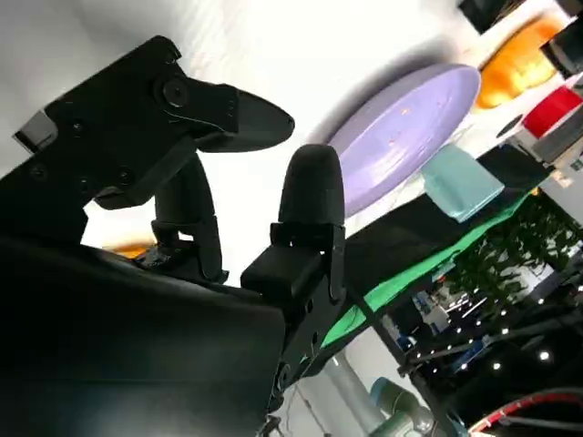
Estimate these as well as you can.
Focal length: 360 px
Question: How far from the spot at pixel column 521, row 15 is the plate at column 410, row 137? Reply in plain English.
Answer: The direct distance between the plate at column 410, row 137 and the spot at pixel column 521, row 15 works out to 13.8 cm.

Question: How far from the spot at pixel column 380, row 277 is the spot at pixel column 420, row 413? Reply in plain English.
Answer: The direct distance between the spot at pixel column 420, row 413 and the spot at pixel column 380, row 277 works out to 68.8 cm.

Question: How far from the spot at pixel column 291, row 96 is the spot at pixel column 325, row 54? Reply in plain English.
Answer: The direct distance between the spot at pixel column 325, row 54 and the spot at pixel column 291, row 96 works out to 3.1 cm.

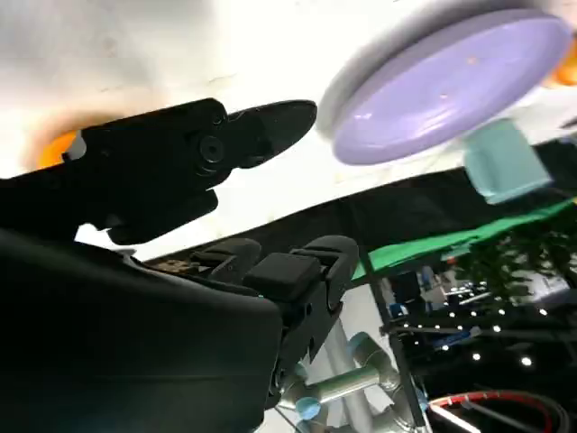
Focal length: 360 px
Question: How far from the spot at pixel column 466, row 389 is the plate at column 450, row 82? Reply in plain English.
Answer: The direct distance between the plate at column 450, row 82 and the spot at pixel column 466, row 389 works out to 551.2 cm.

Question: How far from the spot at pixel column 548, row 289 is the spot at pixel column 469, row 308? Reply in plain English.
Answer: The direct distance between the spot at pixel column 469, row 308 and the spot at pixel column 548, row 289 works out to 99.5 cm.

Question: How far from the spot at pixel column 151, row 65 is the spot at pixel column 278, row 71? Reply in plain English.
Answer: The direct distance between the spot at pixel column 278, row 71 and the spot at pixel column 151, row 65 works out to 7.9 cm.

